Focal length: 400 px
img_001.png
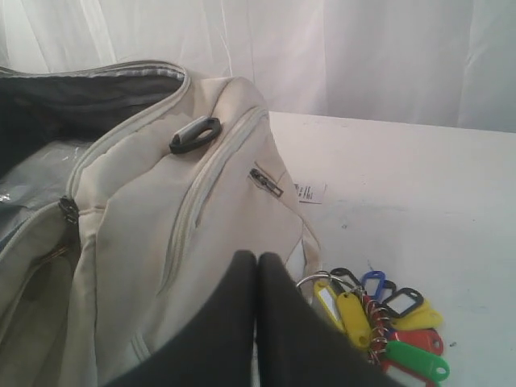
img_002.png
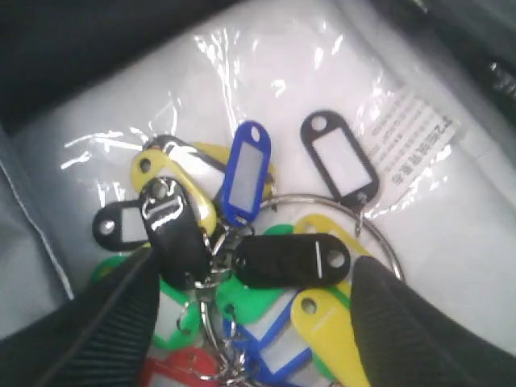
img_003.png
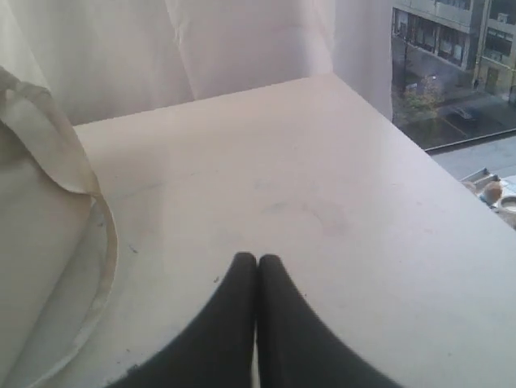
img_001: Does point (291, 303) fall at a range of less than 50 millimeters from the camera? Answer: Nope.
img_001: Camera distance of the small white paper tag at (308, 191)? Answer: 543 millimeters.
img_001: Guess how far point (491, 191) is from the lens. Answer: 500 millimeters.
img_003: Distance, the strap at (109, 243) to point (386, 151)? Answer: 326 millimeters.
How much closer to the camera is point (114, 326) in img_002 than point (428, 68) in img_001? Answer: 611 millimeters.
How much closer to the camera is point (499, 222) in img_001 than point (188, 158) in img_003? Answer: 99 millimeters.
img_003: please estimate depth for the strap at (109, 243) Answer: 421 millimeters.
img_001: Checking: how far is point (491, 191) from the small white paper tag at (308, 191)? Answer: 226 millimeters.
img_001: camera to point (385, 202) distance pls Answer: 505 millimeters.
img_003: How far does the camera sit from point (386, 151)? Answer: 473 millimeters.
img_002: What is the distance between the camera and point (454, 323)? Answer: 82 millimeters.
